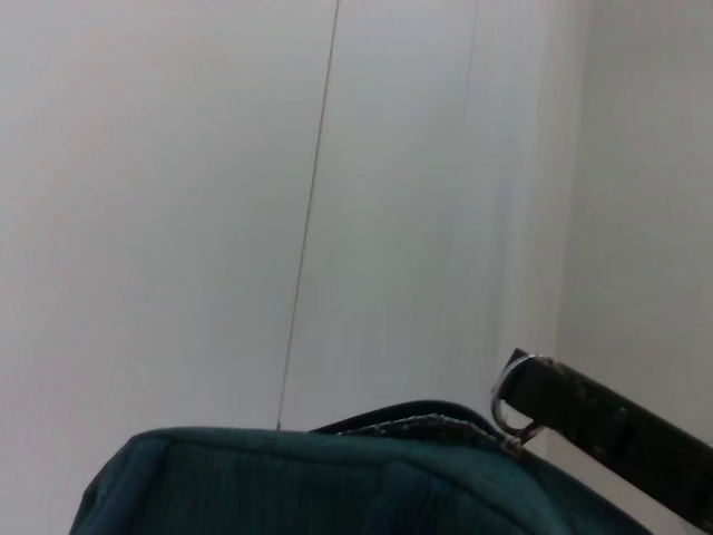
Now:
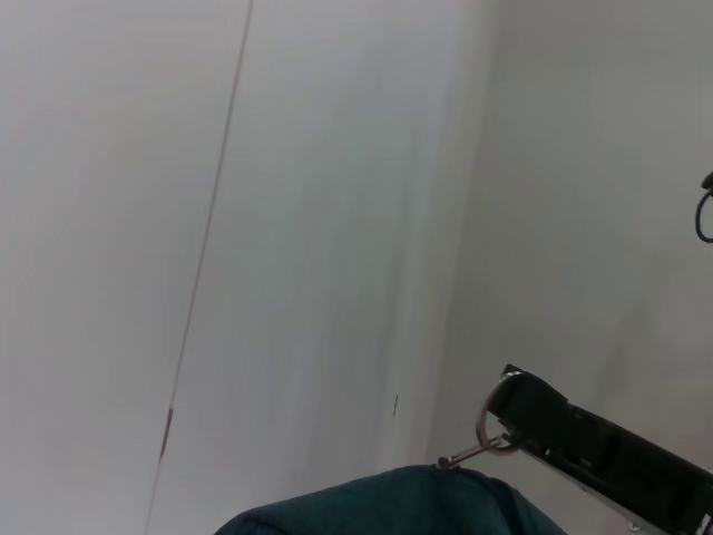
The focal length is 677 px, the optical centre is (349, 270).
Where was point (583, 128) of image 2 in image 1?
[689, 129]
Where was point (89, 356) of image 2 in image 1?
[201, 371]
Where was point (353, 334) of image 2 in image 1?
[454, 352]
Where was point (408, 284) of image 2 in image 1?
[509, 300]
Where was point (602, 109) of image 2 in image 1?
[708, 108]
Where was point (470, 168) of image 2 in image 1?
[569, 180]
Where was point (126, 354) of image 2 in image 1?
[234, 371]
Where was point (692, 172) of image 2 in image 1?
out of view
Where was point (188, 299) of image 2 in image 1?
[289, 318]
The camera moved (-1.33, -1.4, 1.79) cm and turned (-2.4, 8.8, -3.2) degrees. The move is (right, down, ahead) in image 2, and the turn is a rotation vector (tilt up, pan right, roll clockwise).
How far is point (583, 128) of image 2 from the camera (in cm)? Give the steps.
Same point in image 1: (689, 129)
Lens distortion: small
Without the rotation = (689, 129) rotated by (2.4, -8.8, 3.2) degrees = (577, 124)
Shift in x = 577 - 583 = -6 px, too small to triangulate
Estimated depth: about 166.7 cm
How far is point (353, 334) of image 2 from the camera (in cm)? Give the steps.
Same point in image 1: (454, 352)
Lens distortion: small
Without the rotation = (454, 352) rotated by (2.4, -8.8, 3.2) degrees = (345, 325)
Shift in y = 325 - 334 = -9 px, too small to triangulate
Estimated depth: about 104.6 cm
